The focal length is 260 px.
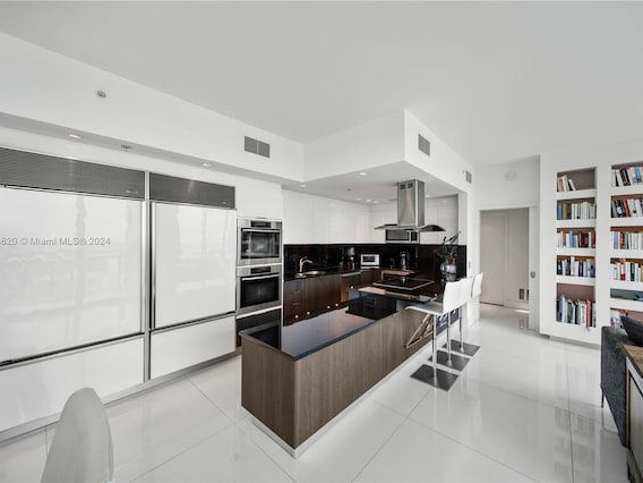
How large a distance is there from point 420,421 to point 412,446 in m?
0.30

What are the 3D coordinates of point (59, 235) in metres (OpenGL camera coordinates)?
(-2.07, 0.05, -2.09)

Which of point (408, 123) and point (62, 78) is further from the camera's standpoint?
point (408, 123)

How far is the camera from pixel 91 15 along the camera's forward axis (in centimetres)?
157

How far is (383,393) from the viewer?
2506 millimetres

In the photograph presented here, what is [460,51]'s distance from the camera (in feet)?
5.74

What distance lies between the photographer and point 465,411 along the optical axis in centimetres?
224

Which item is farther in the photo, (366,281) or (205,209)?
(366,281)

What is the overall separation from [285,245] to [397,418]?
10.6 feet

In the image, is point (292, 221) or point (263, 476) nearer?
point (263, 476)

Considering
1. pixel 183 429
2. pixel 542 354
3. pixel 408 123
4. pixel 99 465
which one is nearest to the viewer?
pixel 99 465

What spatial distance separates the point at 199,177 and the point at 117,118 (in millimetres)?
887

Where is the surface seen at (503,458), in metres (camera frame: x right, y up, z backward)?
(1.25, -1.49, -1.74)

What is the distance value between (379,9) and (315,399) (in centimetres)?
251

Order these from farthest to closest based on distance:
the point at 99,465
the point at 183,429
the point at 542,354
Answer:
the point at 542,354 > the point at 183,429 > the point at 99,465

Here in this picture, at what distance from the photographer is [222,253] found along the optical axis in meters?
3.10

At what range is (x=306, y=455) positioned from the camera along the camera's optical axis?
5.91 ft

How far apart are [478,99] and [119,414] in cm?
424

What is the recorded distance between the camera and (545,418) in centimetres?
214

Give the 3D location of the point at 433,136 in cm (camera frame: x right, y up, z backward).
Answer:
(138, 129, -314)

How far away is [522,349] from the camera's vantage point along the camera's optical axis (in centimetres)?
350

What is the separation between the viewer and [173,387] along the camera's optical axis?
2.67 m

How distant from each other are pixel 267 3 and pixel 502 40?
1496mm
